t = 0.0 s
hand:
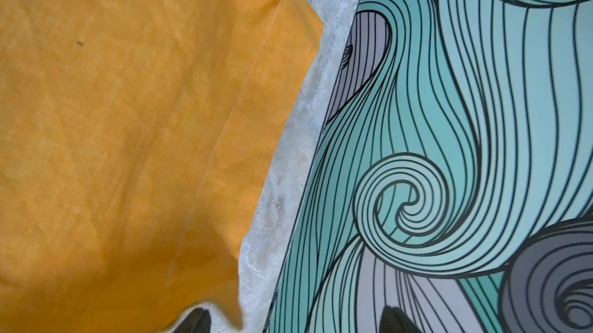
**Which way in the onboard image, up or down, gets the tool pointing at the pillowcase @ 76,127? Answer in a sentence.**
Shift up.

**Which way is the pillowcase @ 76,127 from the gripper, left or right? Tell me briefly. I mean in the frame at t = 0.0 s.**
Easy: left.

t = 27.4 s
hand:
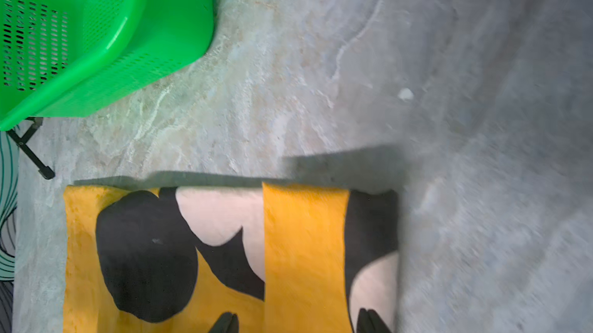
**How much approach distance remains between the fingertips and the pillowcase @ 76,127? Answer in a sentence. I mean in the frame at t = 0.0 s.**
It's 60 millimeters.

